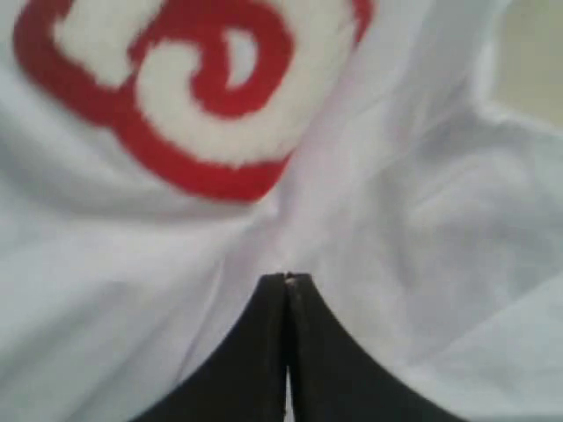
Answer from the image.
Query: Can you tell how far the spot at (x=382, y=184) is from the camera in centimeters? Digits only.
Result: 18.4
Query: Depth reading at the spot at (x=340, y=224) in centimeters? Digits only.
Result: 18.3
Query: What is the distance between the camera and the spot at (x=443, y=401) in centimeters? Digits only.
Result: 20.1
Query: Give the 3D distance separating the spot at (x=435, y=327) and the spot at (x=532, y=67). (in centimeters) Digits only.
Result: 12.2
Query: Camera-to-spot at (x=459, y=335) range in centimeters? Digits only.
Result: 19.9
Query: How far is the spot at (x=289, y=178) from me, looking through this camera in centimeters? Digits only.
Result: 17.7
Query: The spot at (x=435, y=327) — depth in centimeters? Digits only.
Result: 19.6
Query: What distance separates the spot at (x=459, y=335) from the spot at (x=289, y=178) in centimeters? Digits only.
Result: 10.8
